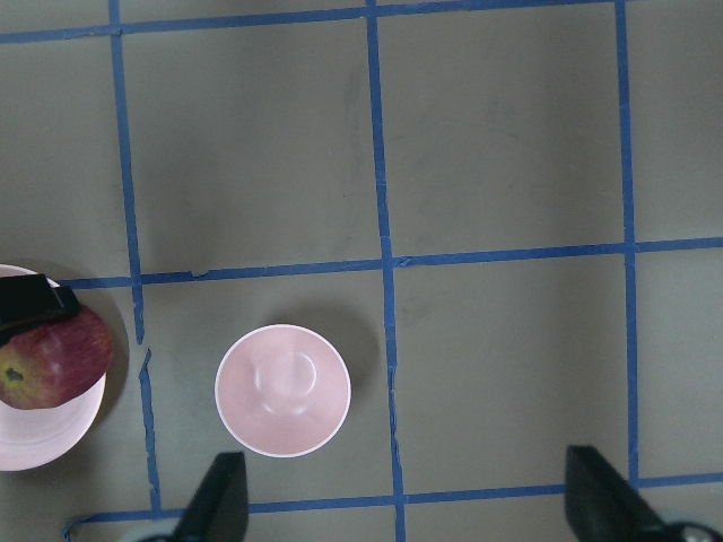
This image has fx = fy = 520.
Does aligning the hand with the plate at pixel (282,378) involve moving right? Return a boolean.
False
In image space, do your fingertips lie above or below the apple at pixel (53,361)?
Below.
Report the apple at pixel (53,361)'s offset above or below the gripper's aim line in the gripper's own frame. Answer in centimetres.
Down: 4.7 cm.
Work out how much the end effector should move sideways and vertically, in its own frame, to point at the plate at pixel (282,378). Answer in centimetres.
Left: 9.4 cm, then down: 8.2 cm.
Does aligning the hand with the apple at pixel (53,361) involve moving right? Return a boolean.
False
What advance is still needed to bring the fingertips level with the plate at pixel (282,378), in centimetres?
34.4 cm.
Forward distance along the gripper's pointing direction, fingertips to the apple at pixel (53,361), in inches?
10.9 in.
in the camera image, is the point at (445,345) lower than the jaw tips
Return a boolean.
False.
